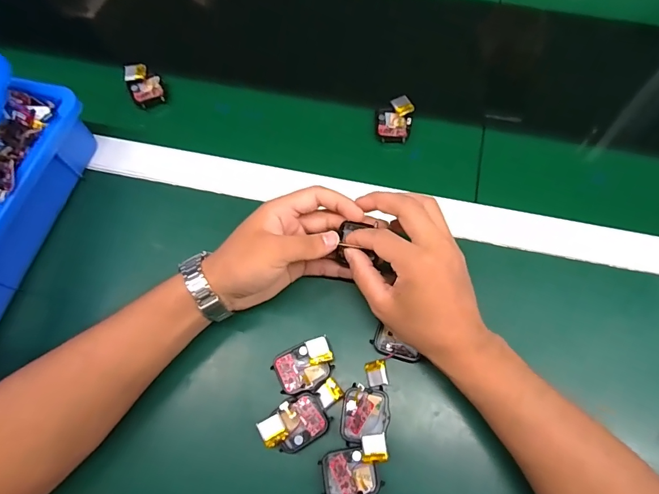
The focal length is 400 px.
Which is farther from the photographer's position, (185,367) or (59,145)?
(59,145)

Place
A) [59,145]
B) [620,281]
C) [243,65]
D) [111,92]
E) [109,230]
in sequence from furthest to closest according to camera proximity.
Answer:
[243,65] → [111,92] → [109,230] → [59,145] → [620,281]

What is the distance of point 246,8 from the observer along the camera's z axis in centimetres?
127.4

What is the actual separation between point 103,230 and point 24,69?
18.1cm

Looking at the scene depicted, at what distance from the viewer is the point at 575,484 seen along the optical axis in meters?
0.239

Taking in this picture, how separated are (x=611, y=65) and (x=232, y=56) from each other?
44.04 inches

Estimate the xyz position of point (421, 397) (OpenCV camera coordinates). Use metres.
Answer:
(0.080, 0.130, 0.326)

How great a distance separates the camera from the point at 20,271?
0.387 meters

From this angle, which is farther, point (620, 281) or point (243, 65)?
point (243, 65)

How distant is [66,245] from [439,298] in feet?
1.238

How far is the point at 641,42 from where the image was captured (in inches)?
38.20

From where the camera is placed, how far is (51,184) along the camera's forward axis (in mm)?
396

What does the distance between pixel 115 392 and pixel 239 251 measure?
0.453ft

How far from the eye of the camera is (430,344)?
0.933 ft

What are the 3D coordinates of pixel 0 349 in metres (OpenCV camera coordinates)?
(-0.298, 0.096, 0.384)

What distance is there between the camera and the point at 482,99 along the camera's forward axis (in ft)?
3.201

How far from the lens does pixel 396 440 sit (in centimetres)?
31.8

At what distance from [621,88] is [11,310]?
135.6cm

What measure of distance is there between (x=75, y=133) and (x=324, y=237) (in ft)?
0.880

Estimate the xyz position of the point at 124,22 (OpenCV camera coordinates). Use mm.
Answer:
(-541, -597, 1171)

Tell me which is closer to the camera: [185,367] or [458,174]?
[185,367]

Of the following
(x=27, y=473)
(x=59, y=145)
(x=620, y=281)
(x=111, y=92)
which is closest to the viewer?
(x=27, y=473)

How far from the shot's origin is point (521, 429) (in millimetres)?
260
